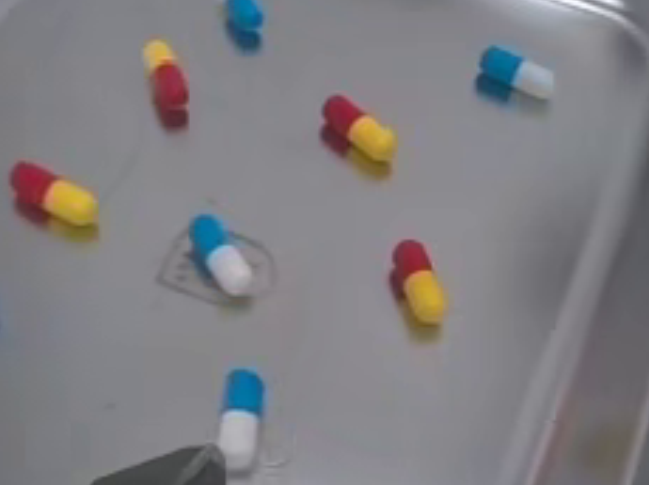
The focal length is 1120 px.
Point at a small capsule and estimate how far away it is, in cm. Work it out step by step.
Pixel: (345, 117)
Edges: (324, 104), (393, 154)
Size in pixels = √((393 - 324)² + (154 - 104)²) = 85 px
Actual size ≈ 2.0 cm
Depth = focal length × actual size / size in pixels = 1120 × 2.0 / 85 = 26.4 cm
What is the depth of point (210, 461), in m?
0.11
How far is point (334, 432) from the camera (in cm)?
21.1
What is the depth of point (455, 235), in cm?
24.5
